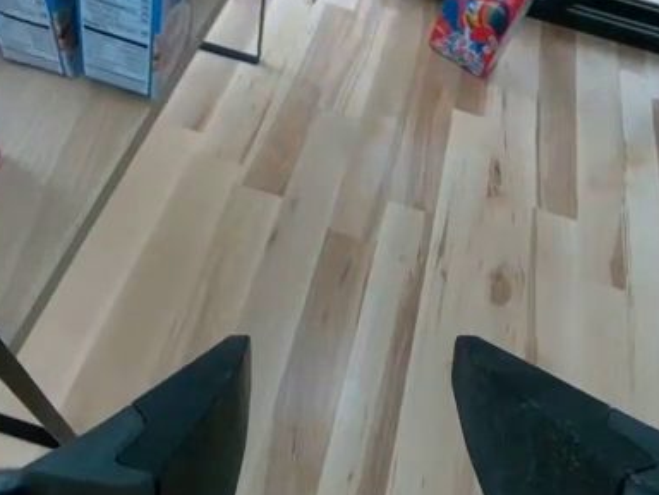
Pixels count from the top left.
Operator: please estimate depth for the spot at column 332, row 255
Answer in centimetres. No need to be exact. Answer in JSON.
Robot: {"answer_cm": 46}
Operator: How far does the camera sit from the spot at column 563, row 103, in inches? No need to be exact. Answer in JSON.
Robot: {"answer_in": 24}
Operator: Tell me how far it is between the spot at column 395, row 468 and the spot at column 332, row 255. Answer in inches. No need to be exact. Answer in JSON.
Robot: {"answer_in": 7}
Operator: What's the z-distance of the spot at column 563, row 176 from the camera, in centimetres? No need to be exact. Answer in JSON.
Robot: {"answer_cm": 56}
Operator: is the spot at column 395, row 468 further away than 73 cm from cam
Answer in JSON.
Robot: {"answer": false}
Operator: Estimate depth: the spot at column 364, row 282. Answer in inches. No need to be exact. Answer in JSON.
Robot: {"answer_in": 18}
